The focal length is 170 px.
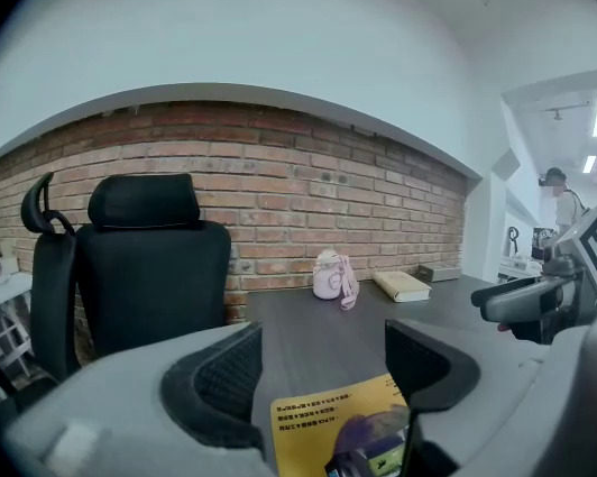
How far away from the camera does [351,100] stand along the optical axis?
468 millimetres

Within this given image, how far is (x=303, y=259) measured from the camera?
0.65 m

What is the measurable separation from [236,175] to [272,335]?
0.51 m

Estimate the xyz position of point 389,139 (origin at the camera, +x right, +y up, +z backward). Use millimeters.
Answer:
(427, 486, -675)

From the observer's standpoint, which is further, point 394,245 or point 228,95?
point 394,245

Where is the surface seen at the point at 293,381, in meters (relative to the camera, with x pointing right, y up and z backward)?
(-0.017, -0.250, -0.247)

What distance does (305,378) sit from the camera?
0.25 meters

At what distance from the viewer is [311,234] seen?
0.65 m

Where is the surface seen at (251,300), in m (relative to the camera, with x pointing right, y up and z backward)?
(-0.159, -0.205, -0.549)

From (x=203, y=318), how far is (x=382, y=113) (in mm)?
914

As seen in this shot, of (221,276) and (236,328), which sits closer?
(236,328)

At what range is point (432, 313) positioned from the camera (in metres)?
0.41

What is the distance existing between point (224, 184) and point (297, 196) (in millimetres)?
260

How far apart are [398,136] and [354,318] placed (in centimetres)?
74.5

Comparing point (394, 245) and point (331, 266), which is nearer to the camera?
point (331, 266)

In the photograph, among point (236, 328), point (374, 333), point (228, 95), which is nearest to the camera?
point (236, 328)

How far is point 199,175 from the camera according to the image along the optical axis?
1.755 feet

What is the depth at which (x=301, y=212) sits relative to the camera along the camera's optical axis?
62.8 centimetres

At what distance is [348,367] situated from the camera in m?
0.27

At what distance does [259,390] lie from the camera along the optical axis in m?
0.23

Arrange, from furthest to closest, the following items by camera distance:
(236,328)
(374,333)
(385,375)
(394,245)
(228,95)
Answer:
(394,245) > (228,95) > (374,333) > (385,375) > (236,328)

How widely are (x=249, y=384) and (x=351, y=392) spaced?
0.25 metres

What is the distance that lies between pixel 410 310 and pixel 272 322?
43.4 centimetres
